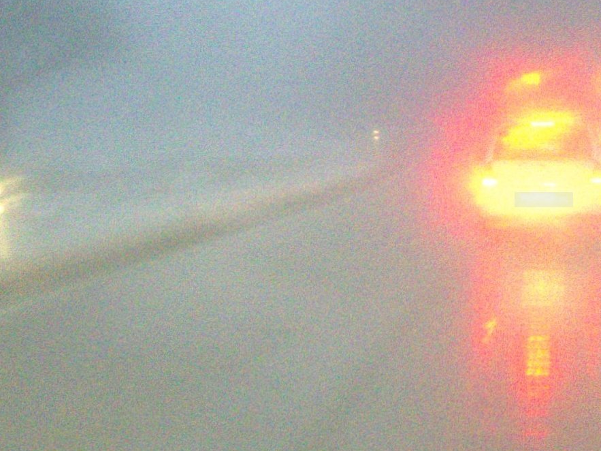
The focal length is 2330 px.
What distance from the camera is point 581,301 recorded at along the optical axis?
86.7 feet

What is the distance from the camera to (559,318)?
2645 cm

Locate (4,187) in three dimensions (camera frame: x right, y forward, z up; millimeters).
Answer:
(-2660, 21061, 341)

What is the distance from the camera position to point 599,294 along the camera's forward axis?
26456 mm

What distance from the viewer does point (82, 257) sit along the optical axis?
22.8 metres

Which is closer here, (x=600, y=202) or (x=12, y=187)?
(x=12, y=187)

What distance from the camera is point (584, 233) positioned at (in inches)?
1035

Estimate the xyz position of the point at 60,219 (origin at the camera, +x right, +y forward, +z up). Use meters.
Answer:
(-2.18, 21.23, 0.06)

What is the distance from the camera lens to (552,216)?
86.7 feet

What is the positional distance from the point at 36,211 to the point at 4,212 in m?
0.29

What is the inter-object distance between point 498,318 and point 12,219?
7.33 metres

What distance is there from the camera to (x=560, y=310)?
2642cm

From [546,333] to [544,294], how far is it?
0.44 metres

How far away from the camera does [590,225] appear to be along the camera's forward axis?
26.2 metres

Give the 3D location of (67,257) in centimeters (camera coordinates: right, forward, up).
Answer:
(-226, 2267, -31)

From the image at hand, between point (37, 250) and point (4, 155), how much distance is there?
38.6 inches

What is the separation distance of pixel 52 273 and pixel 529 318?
23.5 ft

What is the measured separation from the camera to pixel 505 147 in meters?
26.6

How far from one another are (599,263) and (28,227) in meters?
7.78
